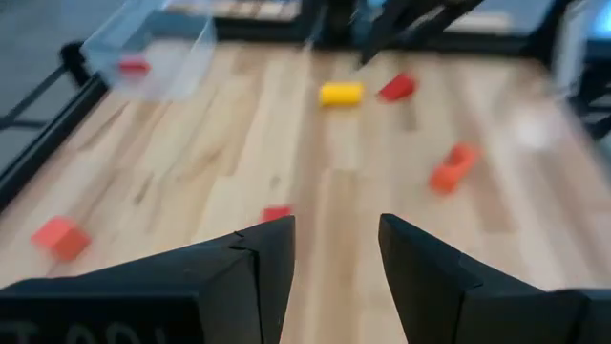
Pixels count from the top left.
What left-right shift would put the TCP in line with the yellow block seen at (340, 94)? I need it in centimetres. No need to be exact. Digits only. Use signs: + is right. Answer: 4
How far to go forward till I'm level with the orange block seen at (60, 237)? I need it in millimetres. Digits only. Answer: 161
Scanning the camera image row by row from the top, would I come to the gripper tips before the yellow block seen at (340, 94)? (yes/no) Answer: No.
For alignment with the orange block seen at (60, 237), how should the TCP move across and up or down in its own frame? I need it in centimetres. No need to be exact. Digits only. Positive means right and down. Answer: (-25, 10)
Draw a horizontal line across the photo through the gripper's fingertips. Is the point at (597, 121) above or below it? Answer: Above.
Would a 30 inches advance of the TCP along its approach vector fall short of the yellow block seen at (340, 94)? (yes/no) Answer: No.
